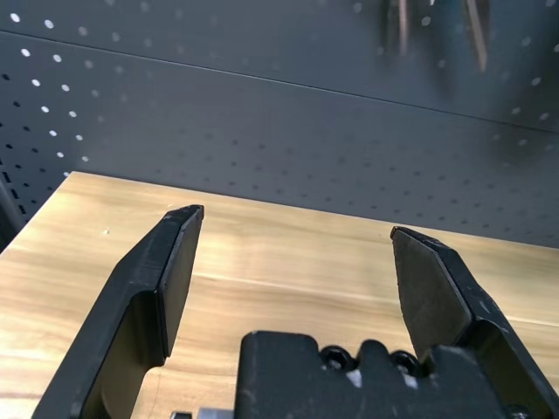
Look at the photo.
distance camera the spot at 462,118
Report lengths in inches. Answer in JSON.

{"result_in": 10.6}

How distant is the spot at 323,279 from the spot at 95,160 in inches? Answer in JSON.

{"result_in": 8.9}

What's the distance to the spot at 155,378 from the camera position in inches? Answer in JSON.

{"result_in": 8.1}

